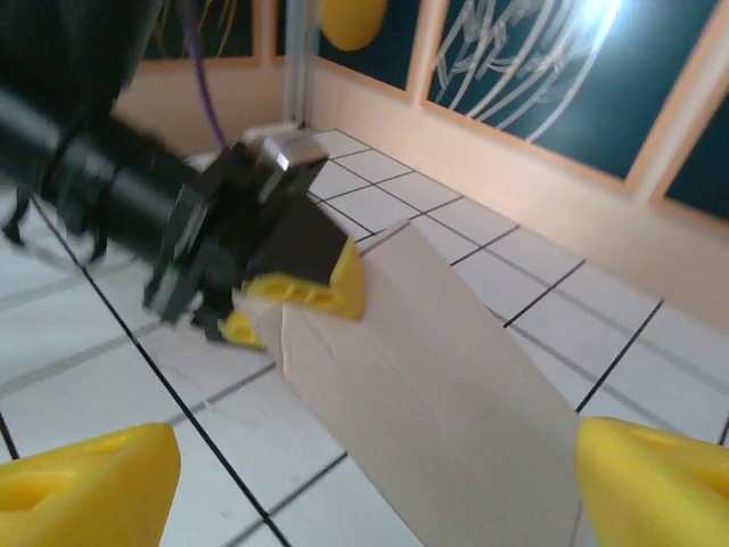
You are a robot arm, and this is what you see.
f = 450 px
The surface at [587, 111] is how far from the camera? Answer in a sentence.
The range from the camera to the surface at [587, 111] is 52.7 centimetres.
How far is the surface at [506, 274] from the surface at [319, 445]? Answer in a sentence.
Taking depth into account, the surface at [506, 274] and the surface at [319, 445] are 31.3 centimetres apart.
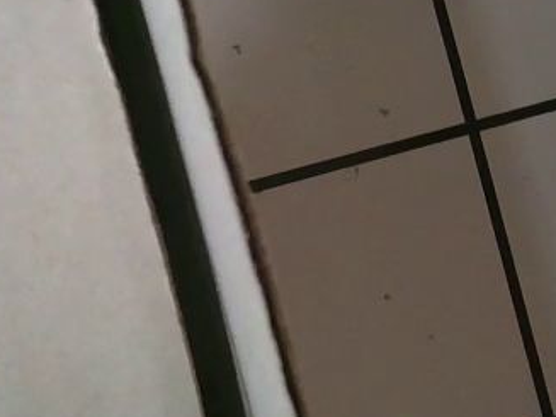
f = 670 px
The surface at [29, 331] is how far from the camera? Answer in a sentence.
The range from the camera to the surface at [29, 331] is 5.8 centimetres.
How far is the surface at [29, 331] from the surface at [16, 97]? Answer in a sentence.
Taking depth into account, the surface at [29, 331] and the surface at [16, 97] are 2.1 centimetres apart.
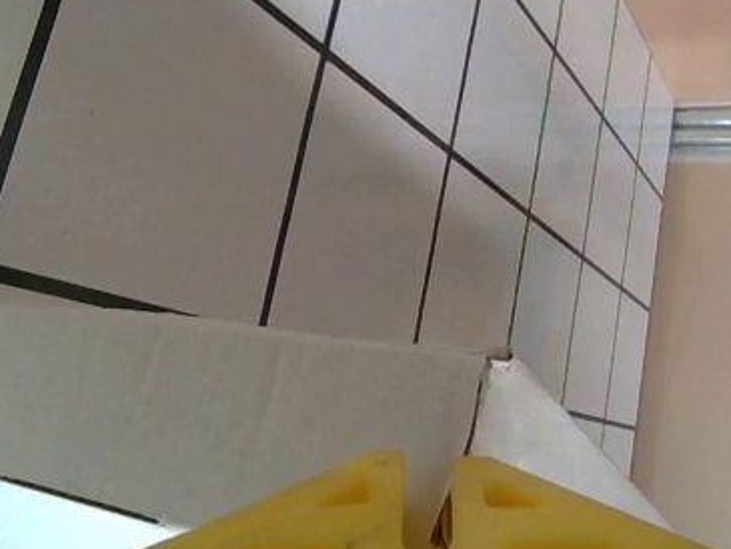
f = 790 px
The surface at [47, 113] is how far from the camera? Answer in a sentence.
The range from the camera to the surface at [47, 113] is 18.7 centimetres.
How far is the surface at [455, 105] from the surface at [201, 95]? Answer in a sentence.
Taking depth into account, the surface at [455, 105] and the surface at [201, 95] are 15.6 centimetres apart.
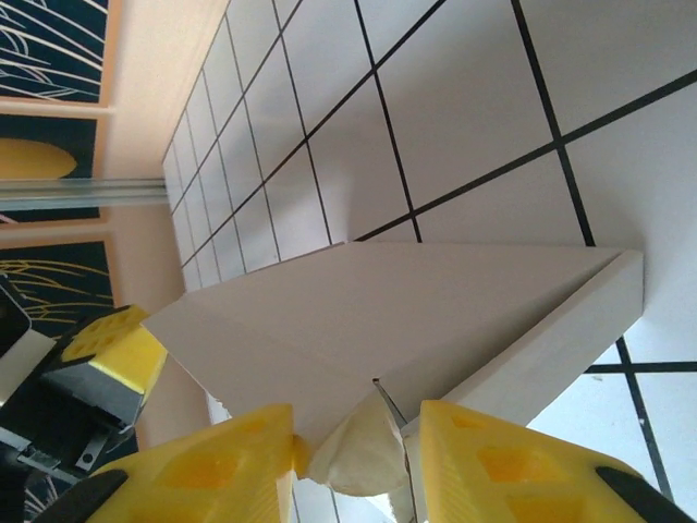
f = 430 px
The surface at [17, 141] is how far from the camera? Answer in a sentence.
The range from the camera to the surface at [17, 141] is 62.3 centimetres.
How far is the surface at [620, 449] from the surface at [669, 402]? Answer in a sentence.
Taking depth into account, the surface at [620, 449] and the surface at [669, 402] are 3.2 centimetres apart.
